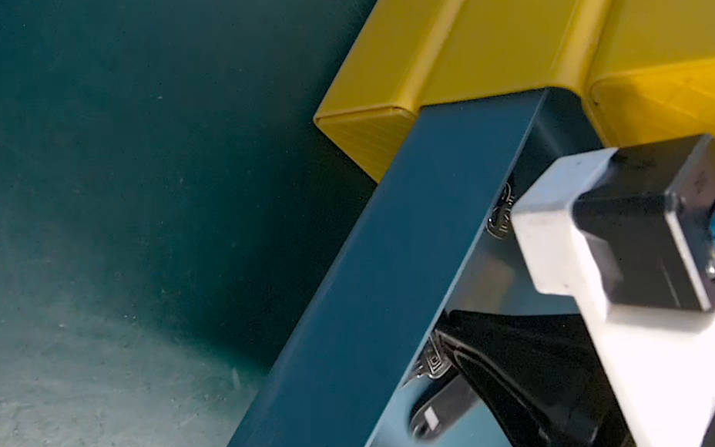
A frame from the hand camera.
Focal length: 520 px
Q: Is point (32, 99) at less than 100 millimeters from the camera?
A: no
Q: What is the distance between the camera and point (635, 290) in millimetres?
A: 123
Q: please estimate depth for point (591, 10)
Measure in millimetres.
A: 158
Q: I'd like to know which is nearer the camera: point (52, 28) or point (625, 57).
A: point (625, 57)
